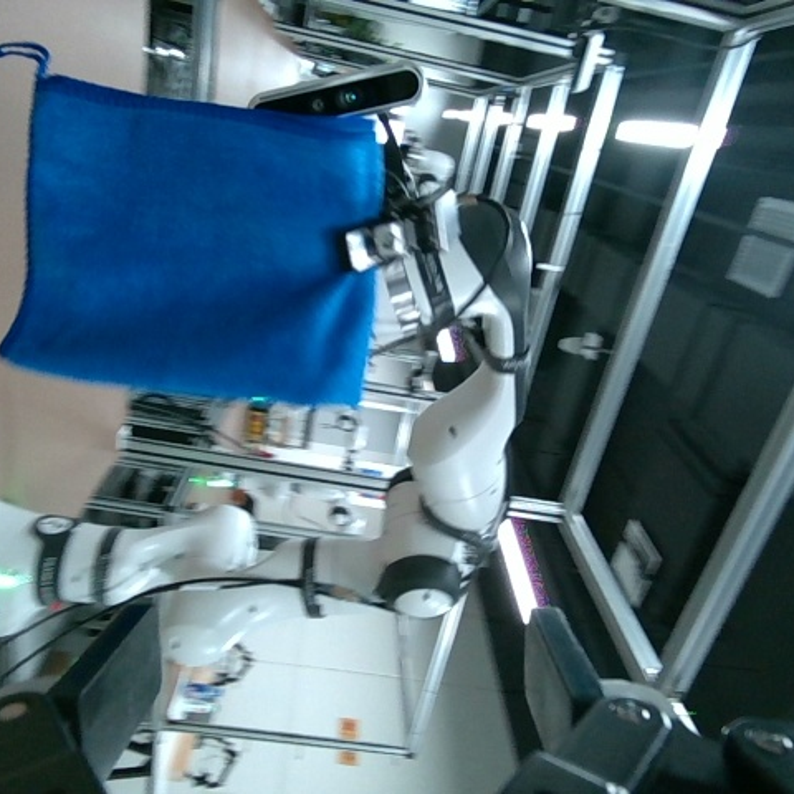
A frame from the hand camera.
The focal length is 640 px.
in gripper frame, up/down to the towel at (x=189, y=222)? Roughly is fine. Reply in plain English. Nudge it 15 cm up.
left or right to line up w/ the towel? Reply in plain English. For the towel, it's left.
Robot self-check: advance 40 cm in gripper direction; still short of the towel? no
